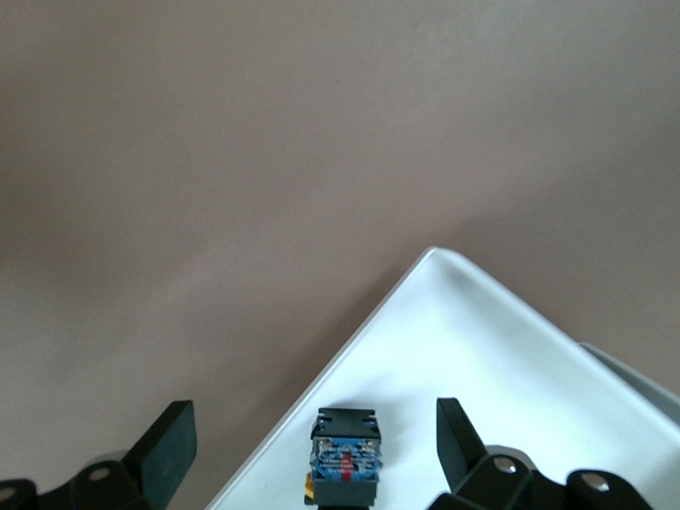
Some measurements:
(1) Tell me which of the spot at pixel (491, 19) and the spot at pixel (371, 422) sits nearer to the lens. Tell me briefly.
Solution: the spot at pixel (371, 422)
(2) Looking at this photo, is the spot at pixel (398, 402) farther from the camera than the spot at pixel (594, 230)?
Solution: No
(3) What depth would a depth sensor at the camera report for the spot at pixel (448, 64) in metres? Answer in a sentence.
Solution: It's 0.276 m away.
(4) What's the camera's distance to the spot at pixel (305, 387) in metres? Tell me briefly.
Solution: Depth: 0.314 m.
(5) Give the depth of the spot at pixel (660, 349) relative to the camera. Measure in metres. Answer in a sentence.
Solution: The camera is 0.305 m from the spot at pixel (660, 349).
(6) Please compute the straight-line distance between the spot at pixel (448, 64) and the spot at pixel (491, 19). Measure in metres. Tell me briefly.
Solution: ~0.039 m
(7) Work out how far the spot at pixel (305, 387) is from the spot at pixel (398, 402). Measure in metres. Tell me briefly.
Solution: About 0.107 m.
